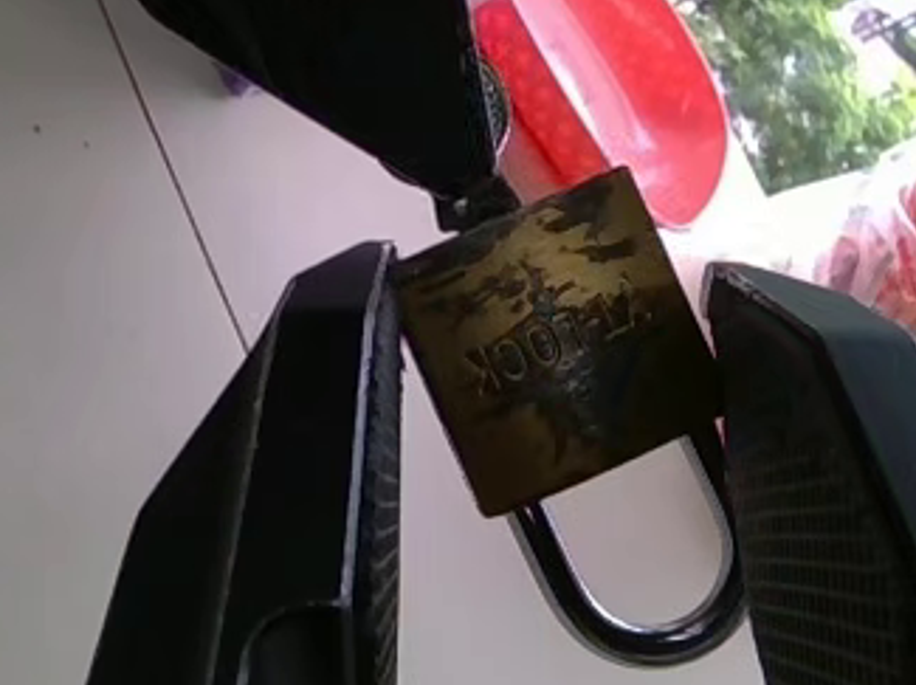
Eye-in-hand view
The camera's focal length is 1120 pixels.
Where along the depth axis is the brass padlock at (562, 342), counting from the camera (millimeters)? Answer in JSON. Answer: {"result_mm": 100}
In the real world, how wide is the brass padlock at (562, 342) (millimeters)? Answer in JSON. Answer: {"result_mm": 24}
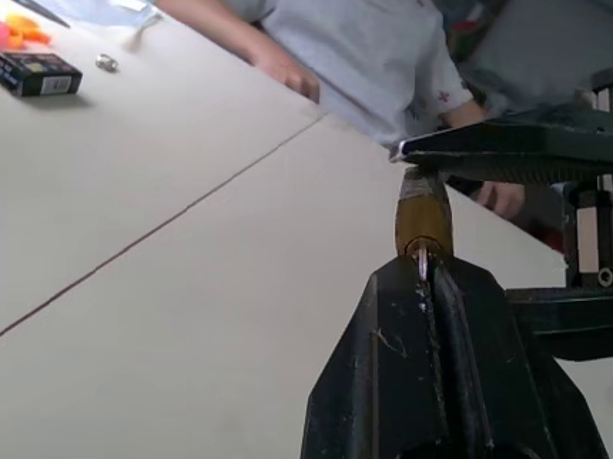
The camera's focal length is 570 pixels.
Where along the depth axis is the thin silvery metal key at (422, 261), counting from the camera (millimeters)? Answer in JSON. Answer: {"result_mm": 98}
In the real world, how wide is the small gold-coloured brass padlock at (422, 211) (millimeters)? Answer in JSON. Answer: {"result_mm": 11}
